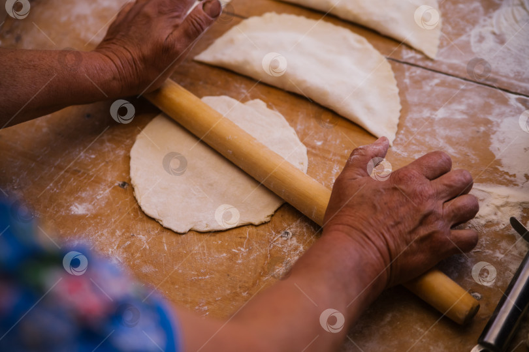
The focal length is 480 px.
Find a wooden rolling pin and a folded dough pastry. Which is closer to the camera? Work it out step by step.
Wooden rolling pin: at (291, 184), depth ≈ 41.0 cm
Folded dough pastry: at (314, 67), depth ≈ 50.8 cm
Depths: 41.0 < 50.8
Closer to the camera: wooden rolling pin
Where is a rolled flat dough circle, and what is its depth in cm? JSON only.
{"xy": [206, 173], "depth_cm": 46.3}
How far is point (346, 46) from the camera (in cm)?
53.3
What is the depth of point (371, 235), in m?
0.352
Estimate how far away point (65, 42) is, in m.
0.580
